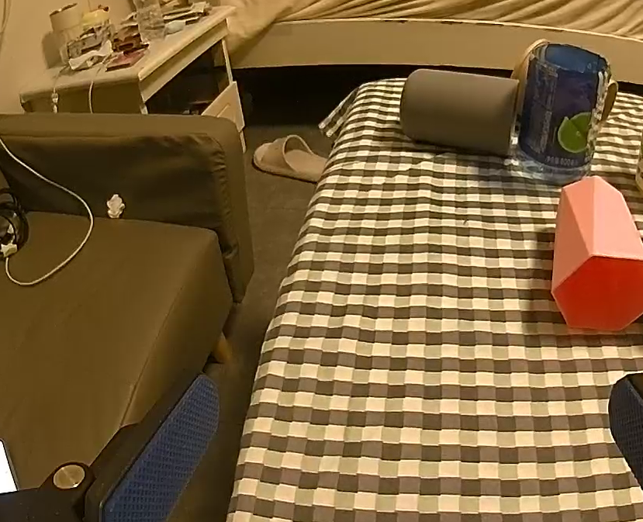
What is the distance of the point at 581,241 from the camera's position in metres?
0.24

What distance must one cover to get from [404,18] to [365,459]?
1.20 metres

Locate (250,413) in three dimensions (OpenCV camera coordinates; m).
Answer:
(-0.042, 0.085, 0.259)

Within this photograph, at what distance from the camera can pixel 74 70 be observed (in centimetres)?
91.6

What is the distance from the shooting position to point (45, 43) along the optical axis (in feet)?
3.20

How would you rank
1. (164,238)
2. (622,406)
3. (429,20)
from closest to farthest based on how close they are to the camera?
(622,406) → (164,238) → (429,20)

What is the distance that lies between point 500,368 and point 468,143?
22.0 centimetres

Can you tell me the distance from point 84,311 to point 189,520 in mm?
340

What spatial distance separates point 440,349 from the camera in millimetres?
271

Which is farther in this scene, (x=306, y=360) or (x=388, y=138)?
(x=388, y=138)

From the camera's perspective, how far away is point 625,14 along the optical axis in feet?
3.17

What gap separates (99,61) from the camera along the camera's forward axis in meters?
0.91

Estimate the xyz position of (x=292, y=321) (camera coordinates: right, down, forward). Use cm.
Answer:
(-1.9, 3.8, 29.9)

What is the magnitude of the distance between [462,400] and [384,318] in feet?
0.24

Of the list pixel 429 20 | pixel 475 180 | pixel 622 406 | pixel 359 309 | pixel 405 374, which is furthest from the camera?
pixel 429 20

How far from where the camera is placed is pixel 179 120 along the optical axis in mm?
702

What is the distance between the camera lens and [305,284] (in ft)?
1.05

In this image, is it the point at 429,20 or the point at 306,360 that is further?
the point at 429,20

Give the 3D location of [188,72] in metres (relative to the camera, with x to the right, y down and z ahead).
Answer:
(-0.400, -0.526, 1.261)

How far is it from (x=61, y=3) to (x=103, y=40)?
0.26 meters

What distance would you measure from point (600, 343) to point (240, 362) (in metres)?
0.72

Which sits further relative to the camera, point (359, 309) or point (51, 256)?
point (51, 256)

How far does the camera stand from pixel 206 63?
1246mm
